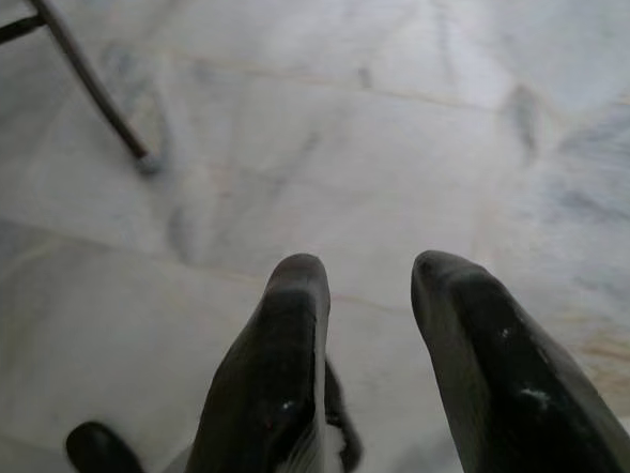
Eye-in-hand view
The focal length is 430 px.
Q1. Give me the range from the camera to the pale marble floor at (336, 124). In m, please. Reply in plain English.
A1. The pale marble floor at (336, 124) lies at roughly 0.676 m from the camera.

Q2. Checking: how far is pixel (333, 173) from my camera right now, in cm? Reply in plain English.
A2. Pixel (333, 173) lies at roughly 66.5 cm from the camera.

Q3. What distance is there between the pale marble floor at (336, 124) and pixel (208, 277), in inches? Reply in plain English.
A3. Measured point to point, the pale marble floor at (336, 124) and pixel (208, 277) are 12.2 in apart.

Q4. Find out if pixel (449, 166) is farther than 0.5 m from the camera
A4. yes

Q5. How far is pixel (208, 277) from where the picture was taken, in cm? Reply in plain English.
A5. Seen from the camera, pixel (208, 277) lies at a depth of 66.8 cm.

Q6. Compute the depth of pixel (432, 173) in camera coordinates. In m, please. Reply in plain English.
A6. Pixel (432, 173) has a depth from the camera of 0.651 m.

